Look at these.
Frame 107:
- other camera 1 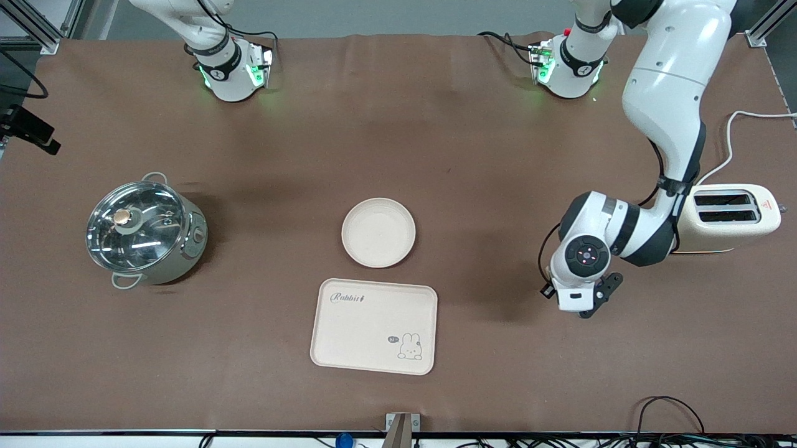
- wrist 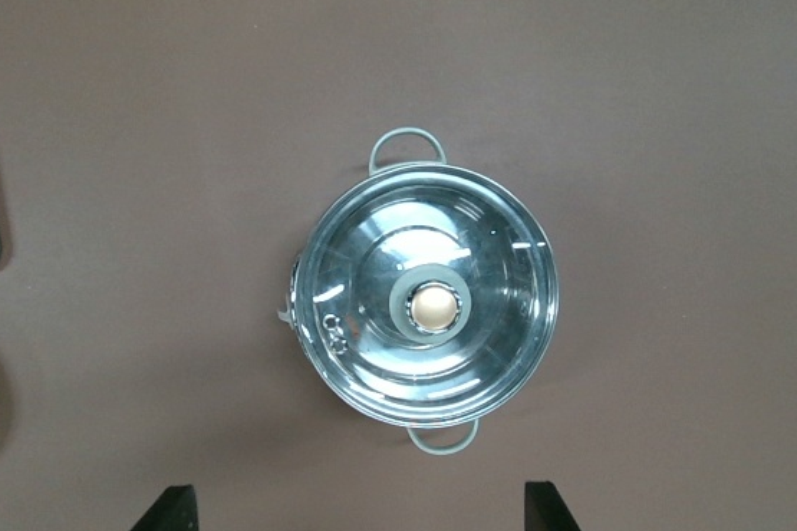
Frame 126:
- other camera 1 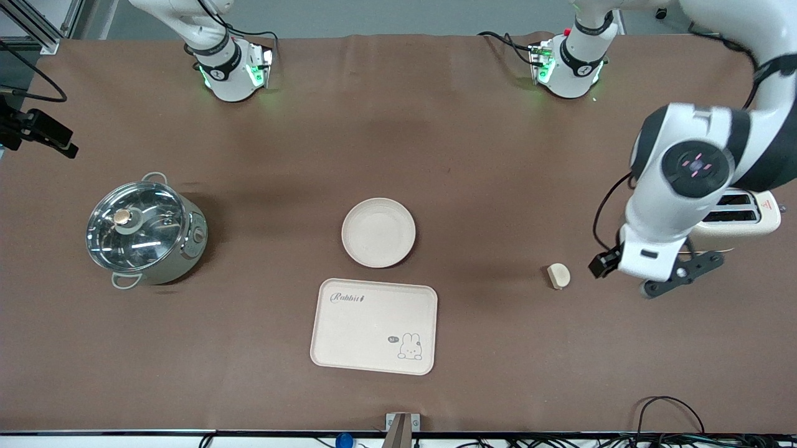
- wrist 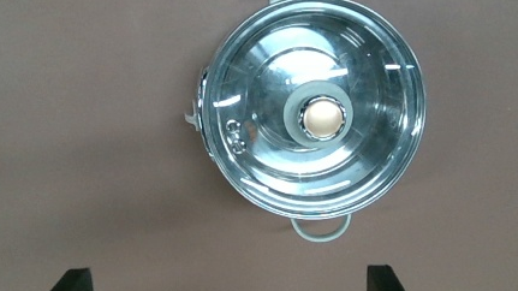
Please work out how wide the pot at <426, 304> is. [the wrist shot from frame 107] 24.6 cm.
